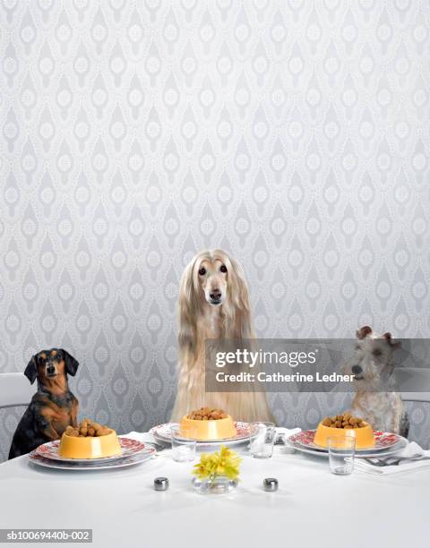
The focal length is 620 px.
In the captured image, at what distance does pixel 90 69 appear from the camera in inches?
127

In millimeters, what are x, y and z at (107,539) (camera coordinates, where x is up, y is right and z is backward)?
(-475, -191, -1109)

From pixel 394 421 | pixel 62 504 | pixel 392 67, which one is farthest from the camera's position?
pixel 392 67

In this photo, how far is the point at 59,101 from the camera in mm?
3246

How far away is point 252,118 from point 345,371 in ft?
4.73

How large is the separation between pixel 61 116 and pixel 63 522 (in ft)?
8.18

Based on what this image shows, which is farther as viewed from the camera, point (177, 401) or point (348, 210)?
point (348, 210)

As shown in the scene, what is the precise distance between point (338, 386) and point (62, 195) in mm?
1760

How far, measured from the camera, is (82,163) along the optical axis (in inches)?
128

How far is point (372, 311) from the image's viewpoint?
126 inches

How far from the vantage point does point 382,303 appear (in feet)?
10.5

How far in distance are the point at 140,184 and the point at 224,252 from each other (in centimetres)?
88

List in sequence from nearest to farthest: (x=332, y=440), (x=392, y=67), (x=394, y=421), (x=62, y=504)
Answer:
(x=62, y=504)
(x=332, y=440)
(x=394, y=421)
(x=392, y=67)

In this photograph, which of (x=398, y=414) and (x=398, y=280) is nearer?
(x=398, y=414)

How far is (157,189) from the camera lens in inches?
127

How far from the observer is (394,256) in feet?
10.5

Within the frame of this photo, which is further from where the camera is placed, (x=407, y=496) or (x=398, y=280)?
(x=398, y=280)

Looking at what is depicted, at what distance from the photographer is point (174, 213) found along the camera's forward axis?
3.22 meters

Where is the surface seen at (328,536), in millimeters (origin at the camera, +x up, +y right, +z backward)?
(-469, 202, -1107)

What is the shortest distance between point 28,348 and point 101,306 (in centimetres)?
45

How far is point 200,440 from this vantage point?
5.71 ft

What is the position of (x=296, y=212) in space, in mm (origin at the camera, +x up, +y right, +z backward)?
(316, 417, -3197)

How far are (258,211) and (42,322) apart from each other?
4.19ft
